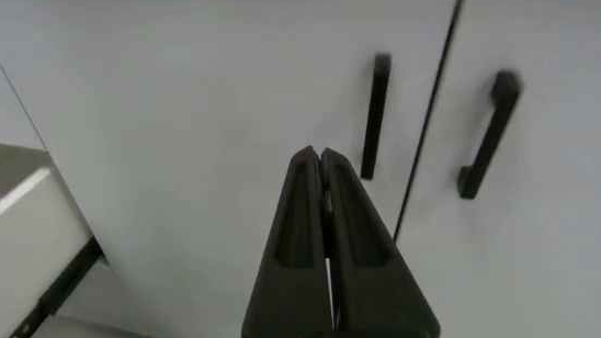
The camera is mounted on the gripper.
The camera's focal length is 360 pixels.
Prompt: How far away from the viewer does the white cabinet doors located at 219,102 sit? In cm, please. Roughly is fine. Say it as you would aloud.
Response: Thirty-one centimetres.

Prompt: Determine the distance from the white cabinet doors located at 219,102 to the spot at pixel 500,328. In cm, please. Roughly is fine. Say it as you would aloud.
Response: Forty-three centimetres.

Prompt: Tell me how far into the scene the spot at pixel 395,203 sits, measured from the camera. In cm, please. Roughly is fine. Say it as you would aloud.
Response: Thirty-four centimetres.

